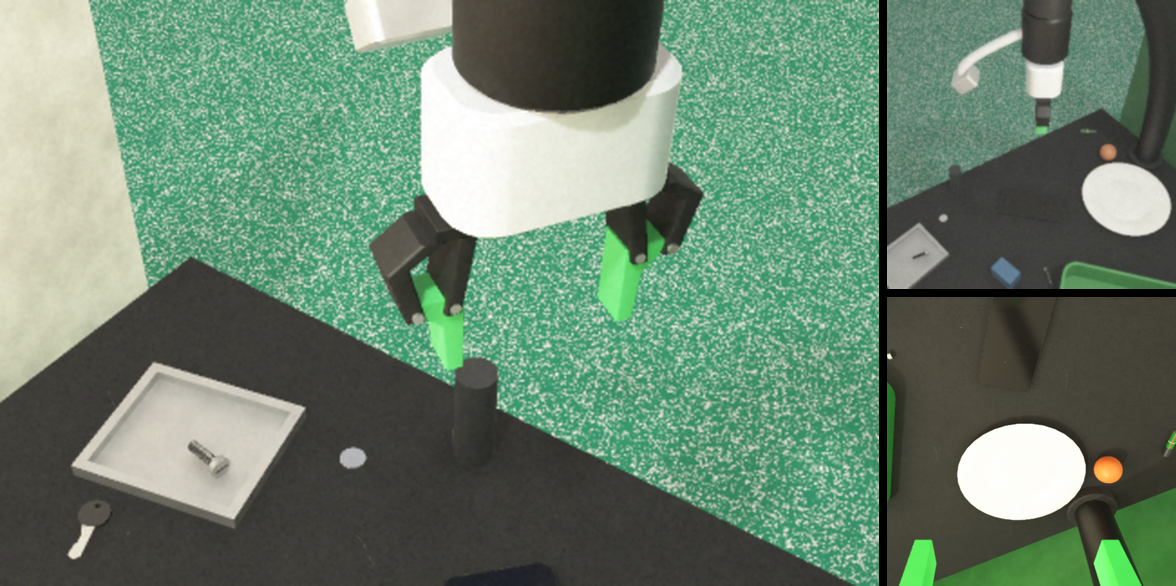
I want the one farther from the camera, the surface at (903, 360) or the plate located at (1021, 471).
plate located at (1021, 471)
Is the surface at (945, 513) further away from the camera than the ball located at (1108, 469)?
Yes
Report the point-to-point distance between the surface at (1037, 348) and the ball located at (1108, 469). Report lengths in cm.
21.5
